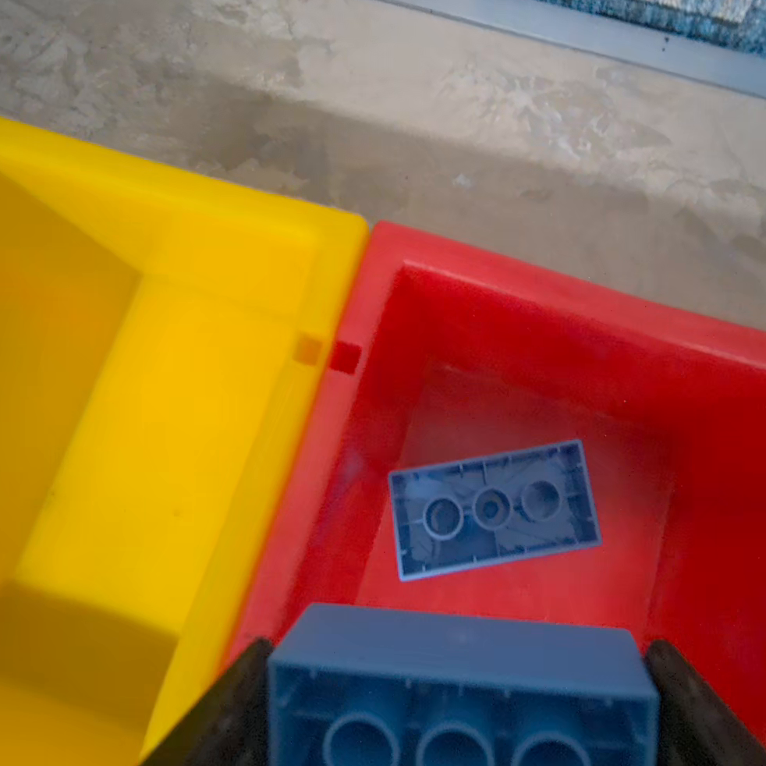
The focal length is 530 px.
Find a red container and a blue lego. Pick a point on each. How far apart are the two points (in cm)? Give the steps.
Red container: at (487, 353), depth ≈ 17.1 cm
Blue lego: at (398, 733), depth ≈ 8.2 cm
Gap across the image ≈ 6.3 cm
Depth gap = 17.1 − 8.2 = 8.9 cm
Total distance = √(gap across the image² + depth gap²) = √(6.3² + 8.9²) = 10.9 cm
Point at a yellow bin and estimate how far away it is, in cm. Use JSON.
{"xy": [3, 499], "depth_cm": 17.6}
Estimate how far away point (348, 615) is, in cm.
10.1
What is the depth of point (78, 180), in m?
0.141
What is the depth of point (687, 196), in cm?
21.8
